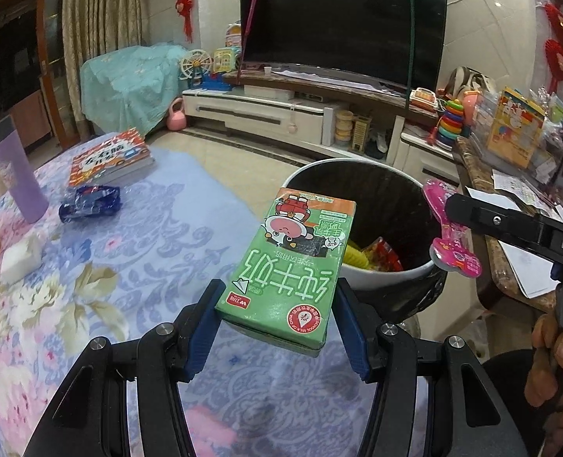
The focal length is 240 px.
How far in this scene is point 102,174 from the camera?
299 mm

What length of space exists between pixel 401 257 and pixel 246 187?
0.960 meters

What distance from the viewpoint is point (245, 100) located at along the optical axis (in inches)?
51.78

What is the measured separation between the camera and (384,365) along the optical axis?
6.4 cm

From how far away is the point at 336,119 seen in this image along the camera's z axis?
1.157 m

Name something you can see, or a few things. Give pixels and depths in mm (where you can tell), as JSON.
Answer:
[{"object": "TV stand", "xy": [280, 118], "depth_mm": 1269}, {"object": "picture book", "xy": [110, 159], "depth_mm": 337}, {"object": "white-rimmed trash bin", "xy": [390, 274], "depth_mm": 187}, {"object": "purple cup", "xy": [15, 172]}, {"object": "crumpled blue wrapper", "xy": [91, 204], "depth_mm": 245}, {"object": "green milk carton", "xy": [292, 264], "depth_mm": 112}]

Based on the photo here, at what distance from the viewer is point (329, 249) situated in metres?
0.117

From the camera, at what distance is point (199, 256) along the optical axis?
0.745ft

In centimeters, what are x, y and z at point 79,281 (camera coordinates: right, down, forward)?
(-22.2, 6.1, 19.3)

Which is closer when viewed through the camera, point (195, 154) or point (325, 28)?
point (325, 28)

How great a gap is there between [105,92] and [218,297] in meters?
2.096

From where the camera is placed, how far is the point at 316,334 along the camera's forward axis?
0.088m

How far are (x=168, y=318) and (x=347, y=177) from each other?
29.3cm

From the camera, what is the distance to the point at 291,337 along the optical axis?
3.51 inches

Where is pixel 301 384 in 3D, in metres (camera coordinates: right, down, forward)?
(0.015, 0.115, 0.150)

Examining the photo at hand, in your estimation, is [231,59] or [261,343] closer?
[261,343]

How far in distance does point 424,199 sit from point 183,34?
90.64 inches

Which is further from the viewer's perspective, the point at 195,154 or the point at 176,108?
the point at 176,108
